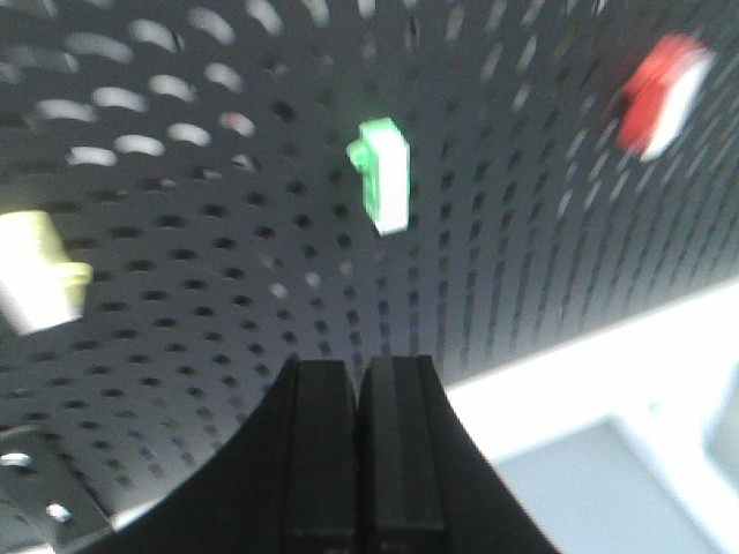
In this image, is the point at 685,140 over 20 inches away from the camera? Answer yes or no.
Answer: No
what depth is the point at 87,421 at
Give it in inches. Tell me briefly.
Answer: The scene depth at the point at 87,421 is 10 inches.
Is the point at 267,465 nearer the camera than the point at 305,294 is? Answer yes or no.
Answer: Yes
Say how much deeper the point at 730,287 sits than the point at 393,327. Give it in inches. Answer in a sentence.
Answer: How much farther the point at 730,287 is than the point at 393,327 from the camera: 4 inches.
Determine the distance from the point at 393,327 to the point at 87,421. Give it in inches. Answer in a sentence.
Answer: The 3D distance between the point at 393,327 and the point at 87,421 comes to 6 inches.
Looking at this photo, what's the depth of the point at 61,371, in inches? Answer in a sentence.
Answer: Measured from the camera, the point at 61,371 is 10 inches away.
